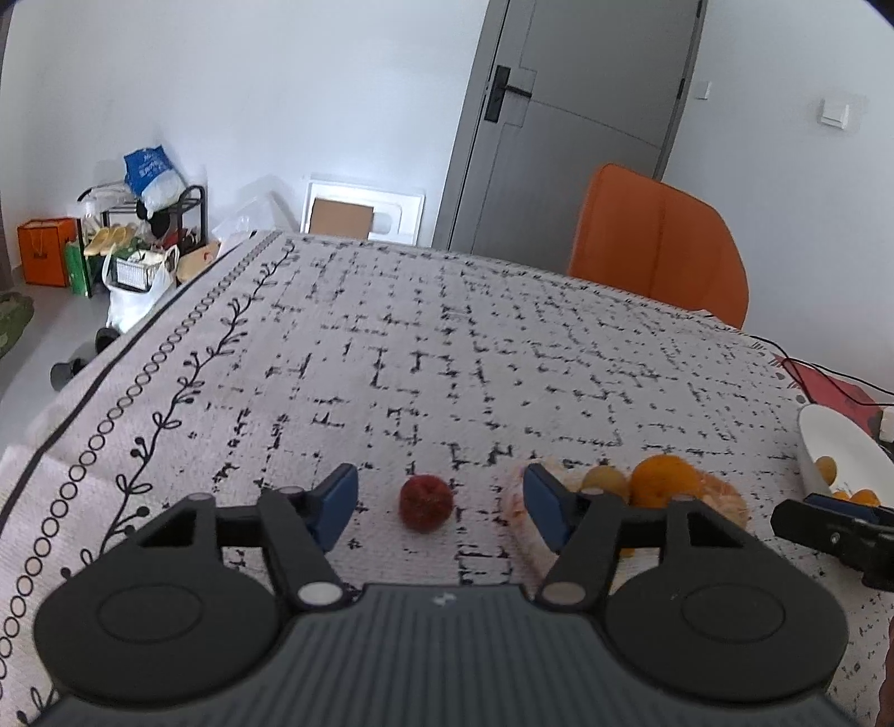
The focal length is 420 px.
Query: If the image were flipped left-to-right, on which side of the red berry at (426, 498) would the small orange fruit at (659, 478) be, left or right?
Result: left
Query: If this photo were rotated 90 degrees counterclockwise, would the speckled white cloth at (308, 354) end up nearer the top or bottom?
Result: bottom
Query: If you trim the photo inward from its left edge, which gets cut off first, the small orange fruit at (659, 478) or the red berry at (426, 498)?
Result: the red berry
